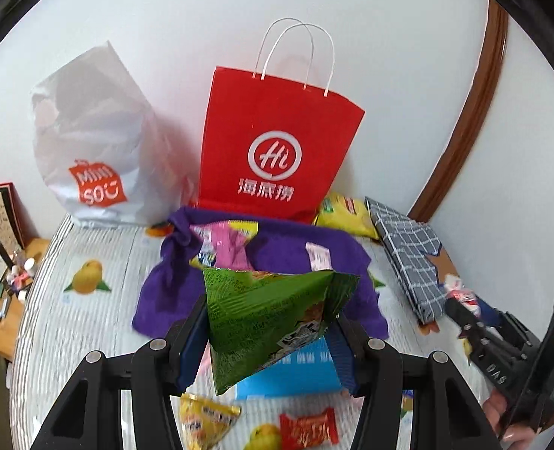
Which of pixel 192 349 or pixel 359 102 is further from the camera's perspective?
pixel 359 102

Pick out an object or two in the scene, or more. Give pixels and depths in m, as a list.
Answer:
- green snack bag [270, 318]: 0.087 m
- red paper bag [274, 149]: 0.341 m
- fruit-print tablecloth [83, 318]: 0.211 m
- white plastic bag [94, 149]: 0.215 m
- purple cloth bin [278, 250]: 0.409 m

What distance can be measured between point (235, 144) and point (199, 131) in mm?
137

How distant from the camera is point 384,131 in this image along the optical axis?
19.37 inches

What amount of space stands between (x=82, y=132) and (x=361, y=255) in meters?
0.50

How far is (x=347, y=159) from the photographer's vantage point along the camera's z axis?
0.53 metres

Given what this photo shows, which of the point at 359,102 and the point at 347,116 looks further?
the point at 359,102

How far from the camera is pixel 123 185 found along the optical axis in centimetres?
28.0

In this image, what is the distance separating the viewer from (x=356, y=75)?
39.0cm

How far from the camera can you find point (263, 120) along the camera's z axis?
30.5 cm

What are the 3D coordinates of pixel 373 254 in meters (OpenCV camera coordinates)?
(0.216, 0.064, 0.485)

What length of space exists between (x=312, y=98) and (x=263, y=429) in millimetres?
430

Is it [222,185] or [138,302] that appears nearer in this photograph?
[138,302]

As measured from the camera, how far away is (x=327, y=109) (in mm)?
300

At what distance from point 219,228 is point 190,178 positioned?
0.20 meters

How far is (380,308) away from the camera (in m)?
0.38

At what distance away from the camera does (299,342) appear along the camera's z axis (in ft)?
0.32

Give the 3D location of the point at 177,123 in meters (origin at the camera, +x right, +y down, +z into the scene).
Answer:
(-0.188, -0.198, 0.386)
